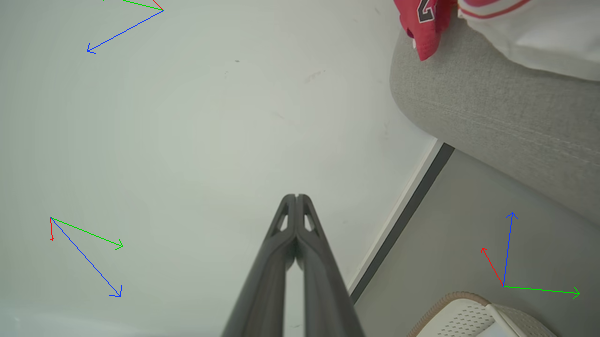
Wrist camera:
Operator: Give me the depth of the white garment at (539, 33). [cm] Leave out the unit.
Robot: 12.1
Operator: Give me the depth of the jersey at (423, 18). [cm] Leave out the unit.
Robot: 21.0
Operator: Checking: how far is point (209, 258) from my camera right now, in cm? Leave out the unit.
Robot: 72.1
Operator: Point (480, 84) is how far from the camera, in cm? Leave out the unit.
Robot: 20.3
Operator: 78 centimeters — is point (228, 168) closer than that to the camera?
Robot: Yes
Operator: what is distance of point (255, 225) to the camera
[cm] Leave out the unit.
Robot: 67.7
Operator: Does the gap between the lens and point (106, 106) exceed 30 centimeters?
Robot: Yes
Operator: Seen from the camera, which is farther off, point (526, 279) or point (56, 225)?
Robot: point (56, 225)
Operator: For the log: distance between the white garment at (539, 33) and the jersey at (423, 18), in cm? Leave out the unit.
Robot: 11.7
